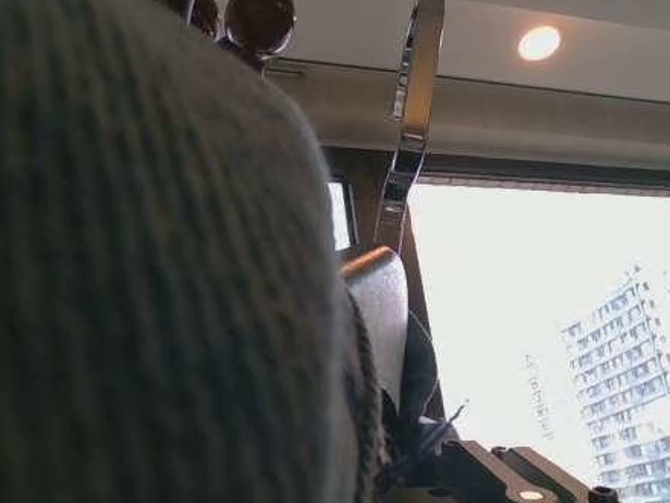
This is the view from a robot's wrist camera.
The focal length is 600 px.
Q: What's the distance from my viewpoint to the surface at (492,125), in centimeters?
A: 165.4cm.
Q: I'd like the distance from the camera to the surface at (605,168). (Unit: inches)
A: 72.4in.
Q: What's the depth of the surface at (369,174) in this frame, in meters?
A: 1.692m.
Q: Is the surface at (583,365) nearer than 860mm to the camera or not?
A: No.
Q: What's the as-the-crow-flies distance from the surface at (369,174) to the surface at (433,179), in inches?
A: 7.6in.
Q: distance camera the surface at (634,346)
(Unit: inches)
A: 63.6in.
